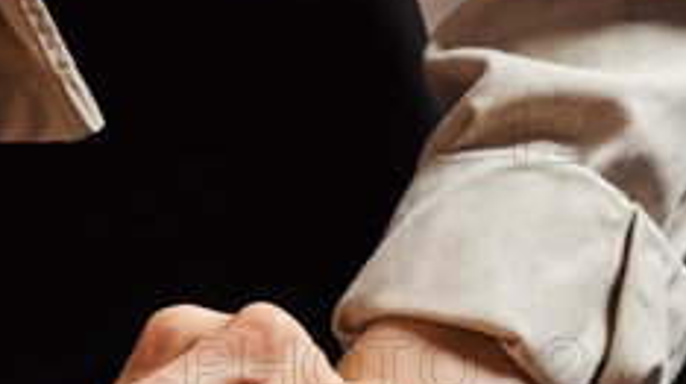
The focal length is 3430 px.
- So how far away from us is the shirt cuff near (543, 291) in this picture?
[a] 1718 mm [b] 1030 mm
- [b]
